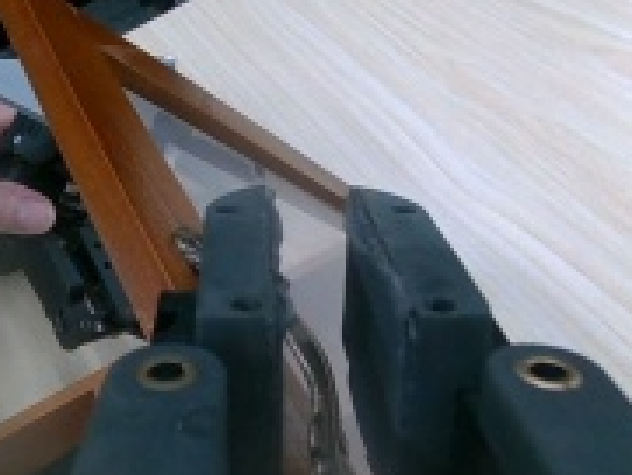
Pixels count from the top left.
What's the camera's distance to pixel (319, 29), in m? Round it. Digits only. 0.50
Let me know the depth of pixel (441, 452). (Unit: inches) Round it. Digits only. 3
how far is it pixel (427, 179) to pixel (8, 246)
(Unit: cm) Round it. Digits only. 23
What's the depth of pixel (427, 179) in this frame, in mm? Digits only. 412
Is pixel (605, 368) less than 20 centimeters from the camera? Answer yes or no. no
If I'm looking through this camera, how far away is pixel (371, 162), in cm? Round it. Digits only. 43
